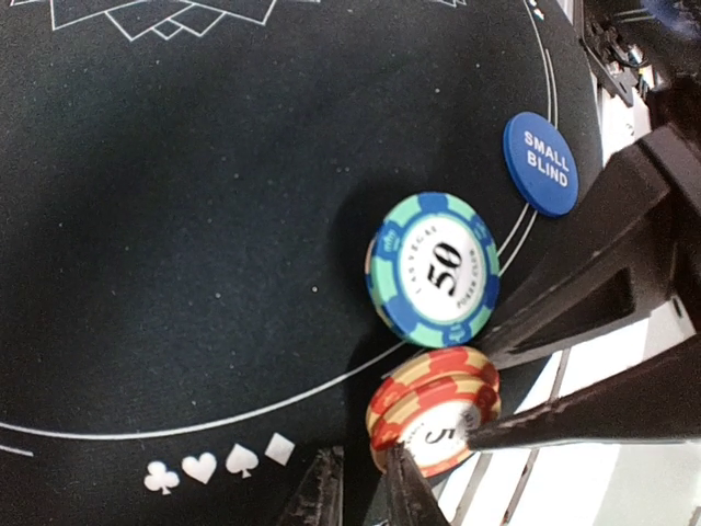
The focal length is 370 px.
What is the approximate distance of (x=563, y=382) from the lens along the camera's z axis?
0.465 feet

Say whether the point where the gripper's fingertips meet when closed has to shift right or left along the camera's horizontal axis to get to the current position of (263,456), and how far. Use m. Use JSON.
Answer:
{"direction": "left", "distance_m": 0.026}

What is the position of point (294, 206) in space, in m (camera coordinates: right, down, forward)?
(-0.018, -0.018, 0.097)

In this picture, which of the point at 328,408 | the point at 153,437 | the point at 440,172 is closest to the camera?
the point at 153,437

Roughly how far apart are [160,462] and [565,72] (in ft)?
0.853

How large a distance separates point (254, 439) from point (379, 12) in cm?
15.2

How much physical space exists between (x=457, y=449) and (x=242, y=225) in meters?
0.088

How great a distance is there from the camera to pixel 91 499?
0.212 feet

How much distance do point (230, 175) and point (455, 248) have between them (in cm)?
6.2

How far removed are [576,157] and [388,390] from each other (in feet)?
0.511

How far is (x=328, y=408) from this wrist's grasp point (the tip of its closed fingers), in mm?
19

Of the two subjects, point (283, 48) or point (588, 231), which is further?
point (283, 48)

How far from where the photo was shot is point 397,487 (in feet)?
0.233

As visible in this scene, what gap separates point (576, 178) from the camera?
15.2 cm

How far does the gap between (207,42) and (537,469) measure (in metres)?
0.200

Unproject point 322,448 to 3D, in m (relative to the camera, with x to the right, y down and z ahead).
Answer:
(-0.010, 0.044, 0.085)

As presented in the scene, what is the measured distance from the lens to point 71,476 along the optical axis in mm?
63

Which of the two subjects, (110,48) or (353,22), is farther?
(353,22)

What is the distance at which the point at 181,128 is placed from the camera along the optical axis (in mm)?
86

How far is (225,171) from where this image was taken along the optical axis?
90 millimetres

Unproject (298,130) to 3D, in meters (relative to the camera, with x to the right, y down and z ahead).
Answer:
(-0.018, -0.041, 0.100)

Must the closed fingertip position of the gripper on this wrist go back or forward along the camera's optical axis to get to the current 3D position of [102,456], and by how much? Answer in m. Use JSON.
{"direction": "back", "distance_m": 0.025}

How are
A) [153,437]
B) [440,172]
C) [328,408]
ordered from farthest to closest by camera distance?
[440,172] → [328,408] → [153,437]

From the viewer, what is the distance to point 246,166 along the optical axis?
9.3 centimetres

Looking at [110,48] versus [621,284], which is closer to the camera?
[110,48]

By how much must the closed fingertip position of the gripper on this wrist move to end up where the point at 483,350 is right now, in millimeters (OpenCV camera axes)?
(35, -30, 9)

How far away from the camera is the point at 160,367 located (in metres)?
0.078
